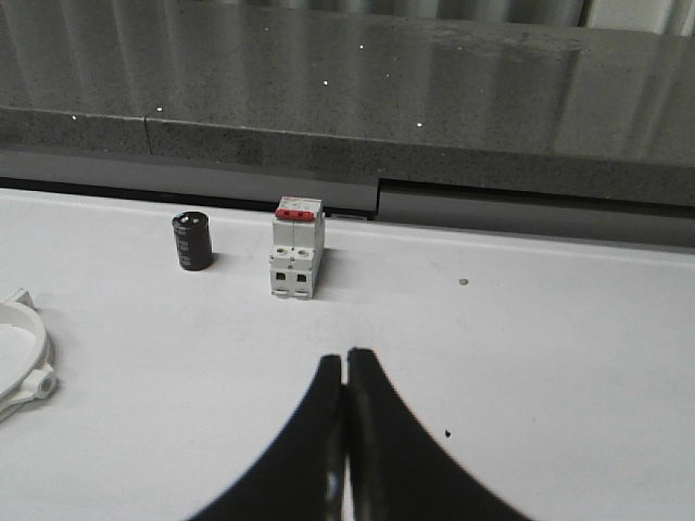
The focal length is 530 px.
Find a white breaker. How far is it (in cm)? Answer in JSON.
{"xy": [298, 223], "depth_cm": 43.5}
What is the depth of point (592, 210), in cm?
53.5
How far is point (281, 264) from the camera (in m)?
0.44
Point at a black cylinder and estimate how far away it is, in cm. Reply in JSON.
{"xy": [191, 233], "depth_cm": 45.6}
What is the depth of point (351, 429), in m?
0.09
